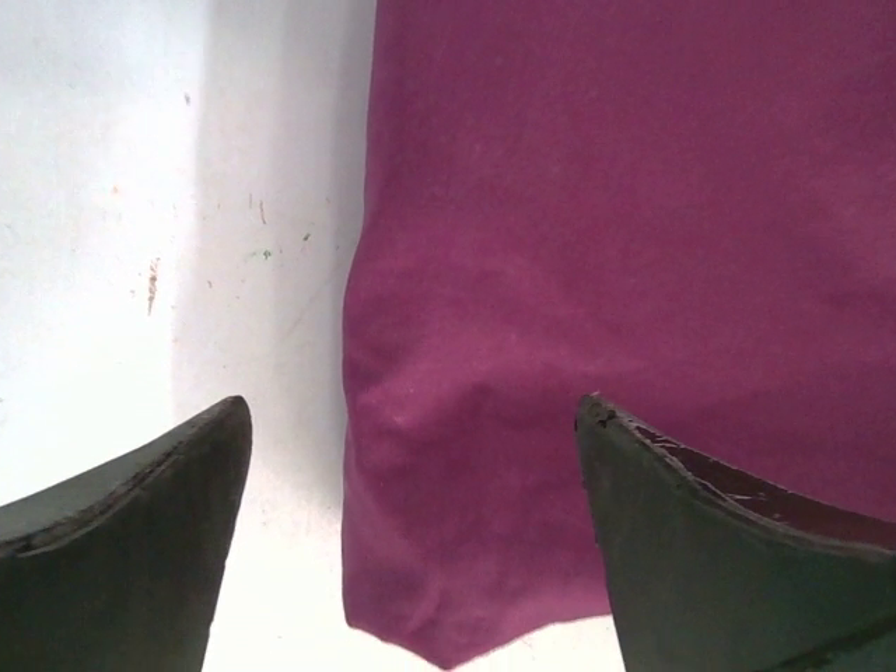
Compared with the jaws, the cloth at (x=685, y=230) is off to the right.
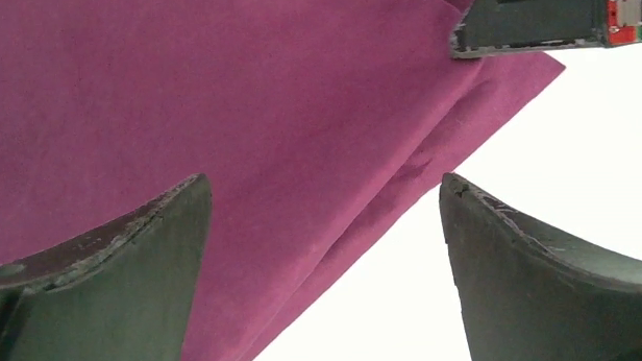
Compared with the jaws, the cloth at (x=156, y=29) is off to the left.
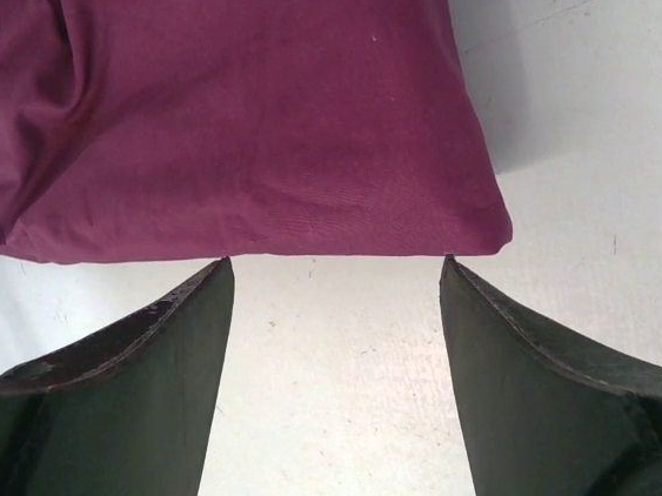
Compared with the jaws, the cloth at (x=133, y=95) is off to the left.
